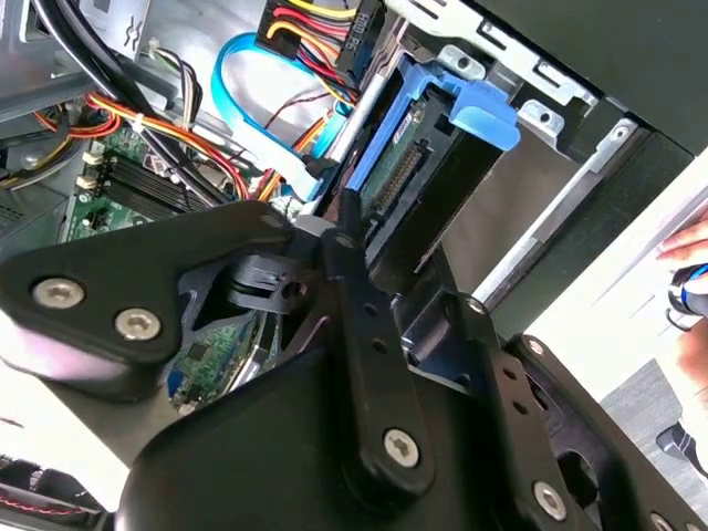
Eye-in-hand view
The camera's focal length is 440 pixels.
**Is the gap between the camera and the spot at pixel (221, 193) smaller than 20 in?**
Yes.

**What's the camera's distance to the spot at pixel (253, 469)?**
About 2.3 in.

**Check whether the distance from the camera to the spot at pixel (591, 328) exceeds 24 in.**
No.

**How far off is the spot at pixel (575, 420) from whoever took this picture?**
About 3.9 in.

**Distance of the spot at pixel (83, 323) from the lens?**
About 2.5 in.

